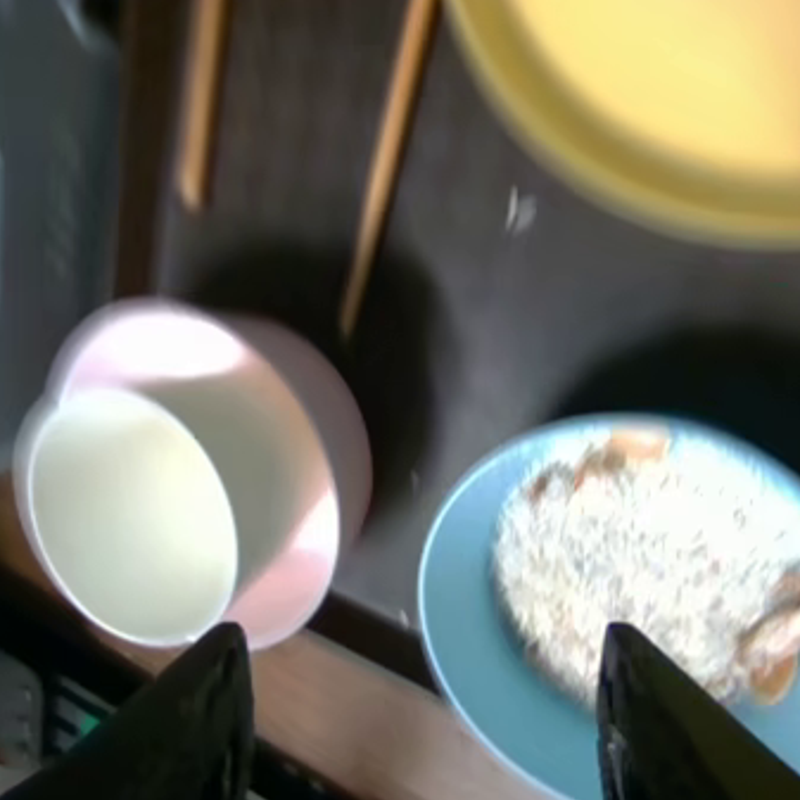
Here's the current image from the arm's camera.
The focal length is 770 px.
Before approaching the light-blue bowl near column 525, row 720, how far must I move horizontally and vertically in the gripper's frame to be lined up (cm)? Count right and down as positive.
3.4, 12.0
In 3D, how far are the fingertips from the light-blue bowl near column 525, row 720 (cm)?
16.6
